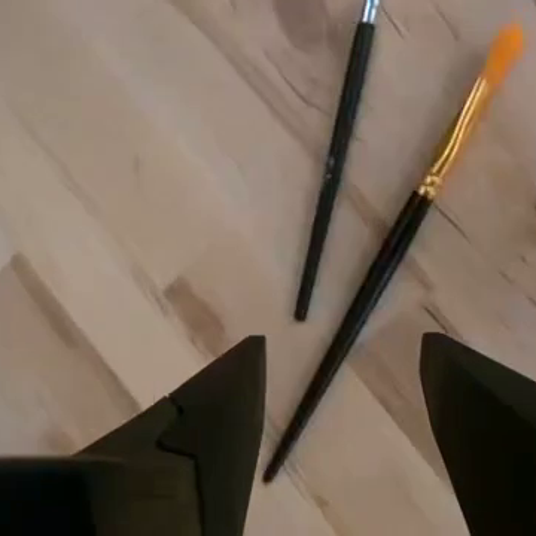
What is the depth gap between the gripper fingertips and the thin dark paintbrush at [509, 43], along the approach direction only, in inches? Approx. 2.7 inches.
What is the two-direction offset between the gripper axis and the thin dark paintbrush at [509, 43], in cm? The gripper should go 5.2 centimeters right and 6.9 centimeters up.
